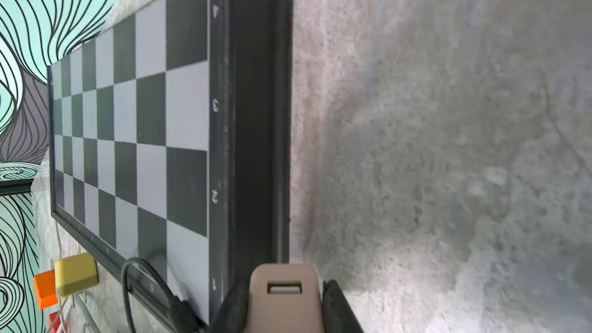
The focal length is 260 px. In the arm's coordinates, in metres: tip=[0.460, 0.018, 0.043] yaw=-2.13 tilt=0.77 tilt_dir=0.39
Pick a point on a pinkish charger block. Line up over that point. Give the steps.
Pinkish charger block: pixel (284, 323)
Spot straight below the gripper: (282, 295)
Error right in the image: about 0.011 m
Error up in the image: about 0.001 m
Image right, in the arm's axes = (cos(yaw), sin(yaw)) = (cos(-2.13), sin(-2.13)) = (-0.531, -0.848)
Image up, in the arm's axes = (-sin(yaw), cos(yaw)) = (0.848, -0.531)
Move = error right * image right + error up * image up = 0.011 * (-0.531, -0.848) + 0.001 * (0.848, -0.531) = (-0.005, -0.010) m
Target = tip + move = (0.460, 0.018) + (-0.005, -0.010) = (0.455, 0.008) m
Length of the move = sqrt((-0.005)^2 + (-0.010)^2) = 0.011 m
Lined up before moving (within 0.02 m)? 0.011 < 0.02, so yes
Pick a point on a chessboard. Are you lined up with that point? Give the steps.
Chessboard: pixel (143, 109)
Spot straight below the gripper: (282, 295)
Error right in the image: about -0.115 m
Error up in the image: about 0.069 m
Image right, in the arm's axes = (cos(yaw), sin(yaw)) = (cos(-2.13), sin(-2.13)) = (-0.531, -0.848)
Image up, in the arm's axes = (-sin(yaw), cos(yaw)) = (0.848, -0.531)
Move = error right * image right + error up * image up = -0.115 * (-0.531, -0.848) + 0.069 * (0.848, -0.531) = (0.120, 0.061) m
Target = tip + move = (0.460, 0.018) + (0.120, 0.061) = (0.580, 0.079) m
Length of the move = sqrt(0.120^2 + 0.061^2) = 0.135 m
Lined up (within 0.02 m)? 0.135 >= 0.02, so no
